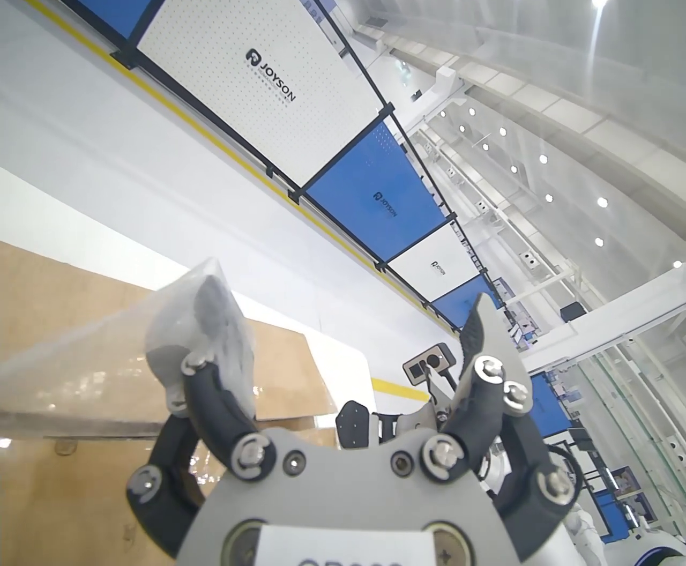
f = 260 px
### Check which of the surface at x=287, y=444 and the surface at x=156, y=80 is farther from the camera. Tell me briefly.
The surface at x=156, y=80 is the farther one.

### From the camera, how far is the surface at x=335, y=233? No need to be exact. Tell me briefly.
Somewhere near 2.7 m.

### farther from camera: the surface at x=586, y=371 or the surface at x=170, y=352? Tell me briefly.
The surface at x=586, y=371, it's more distant.

### Are the camera and the surface at x=315, y=117 separated by more than 4 m?
no

